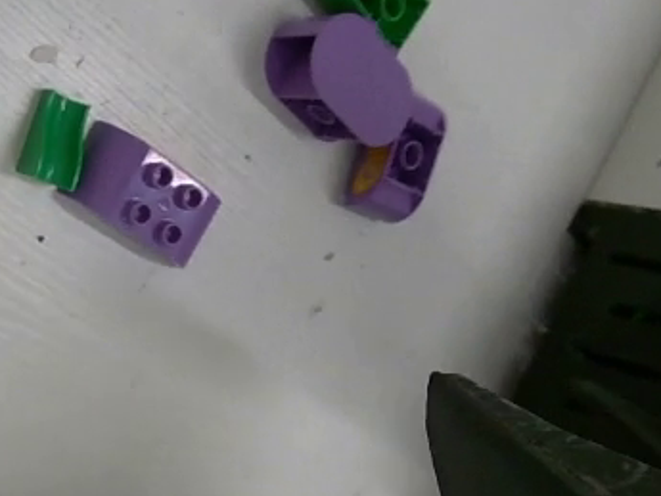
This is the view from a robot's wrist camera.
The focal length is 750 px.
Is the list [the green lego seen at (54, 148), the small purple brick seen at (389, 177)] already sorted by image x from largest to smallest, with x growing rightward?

no

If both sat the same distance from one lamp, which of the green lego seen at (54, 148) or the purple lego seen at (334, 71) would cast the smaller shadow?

the green lego

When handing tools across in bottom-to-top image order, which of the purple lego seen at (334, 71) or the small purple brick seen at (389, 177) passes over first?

the small purple brick

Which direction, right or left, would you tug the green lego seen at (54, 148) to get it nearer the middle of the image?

right

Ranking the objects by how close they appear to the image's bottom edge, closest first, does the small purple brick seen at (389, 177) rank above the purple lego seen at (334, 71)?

yes

